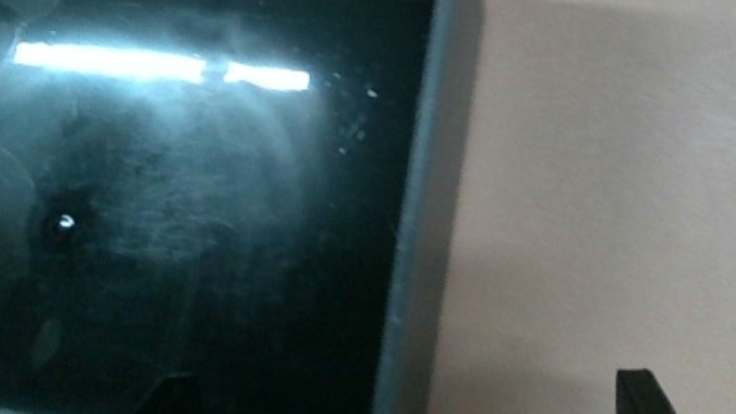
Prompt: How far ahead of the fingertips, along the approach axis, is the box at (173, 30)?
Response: 4.4 inches

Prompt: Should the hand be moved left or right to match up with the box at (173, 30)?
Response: left

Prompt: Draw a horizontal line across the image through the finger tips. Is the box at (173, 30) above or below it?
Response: above

